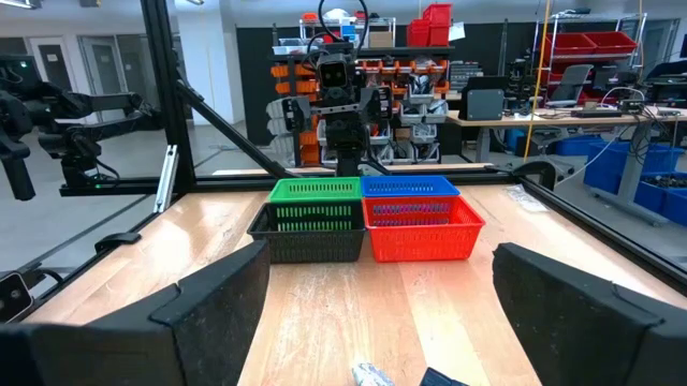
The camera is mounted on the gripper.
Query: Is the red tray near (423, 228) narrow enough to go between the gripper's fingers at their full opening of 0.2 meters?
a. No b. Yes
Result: b
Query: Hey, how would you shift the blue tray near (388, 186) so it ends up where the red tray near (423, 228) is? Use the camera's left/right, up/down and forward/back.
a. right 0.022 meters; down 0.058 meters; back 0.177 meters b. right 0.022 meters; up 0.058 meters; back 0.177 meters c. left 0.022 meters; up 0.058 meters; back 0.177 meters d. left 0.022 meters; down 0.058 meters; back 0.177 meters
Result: a
